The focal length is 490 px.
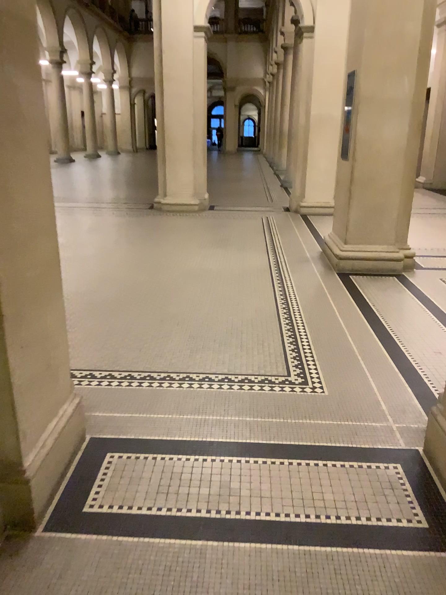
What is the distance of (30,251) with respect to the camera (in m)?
1.85

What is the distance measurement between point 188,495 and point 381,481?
2.79 feet

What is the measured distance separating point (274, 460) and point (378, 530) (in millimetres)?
558

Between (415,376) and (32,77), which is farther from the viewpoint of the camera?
(415,376)

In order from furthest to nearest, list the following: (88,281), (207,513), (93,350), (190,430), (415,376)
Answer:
(88,281)
(93,350)
(415,376)
(190,430)
(207,513)

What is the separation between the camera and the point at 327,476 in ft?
7.21

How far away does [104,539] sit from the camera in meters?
1.85

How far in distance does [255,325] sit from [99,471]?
1936 millimetres

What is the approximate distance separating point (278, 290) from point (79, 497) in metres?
2.97

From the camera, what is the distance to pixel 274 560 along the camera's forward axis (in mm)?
1771

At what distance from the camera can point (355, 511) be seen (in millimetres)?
1999

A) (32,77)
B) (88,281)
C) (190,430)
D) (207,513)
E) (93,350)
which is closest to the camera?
(32,77)

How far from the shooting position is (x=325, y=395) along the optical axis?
9.48ft

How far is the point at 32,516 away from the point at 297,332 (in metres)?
2.34

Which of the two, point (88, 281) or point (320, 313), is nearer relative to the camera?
point (320, 313)

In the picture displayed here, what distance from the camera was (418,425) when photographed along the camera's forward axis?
2568mm

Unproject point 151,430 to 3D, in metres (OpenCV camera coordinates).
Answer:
(-0.37, 0.71, 2.53)

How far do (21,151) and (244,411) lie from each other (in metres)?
1.72

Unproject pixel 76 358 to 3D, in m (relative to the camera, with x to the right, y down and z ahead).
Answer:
(-0.97, 0.45, 3.31)

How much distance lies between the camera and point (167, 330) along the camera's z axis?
12.4ft

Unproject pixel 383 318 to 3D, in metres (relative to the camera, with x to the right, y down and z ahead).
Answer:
(1.33, 0.23, 4.06)

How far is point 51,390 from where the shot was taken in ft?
6.94

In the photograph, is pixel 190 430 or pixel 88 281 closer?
pixel 190 430
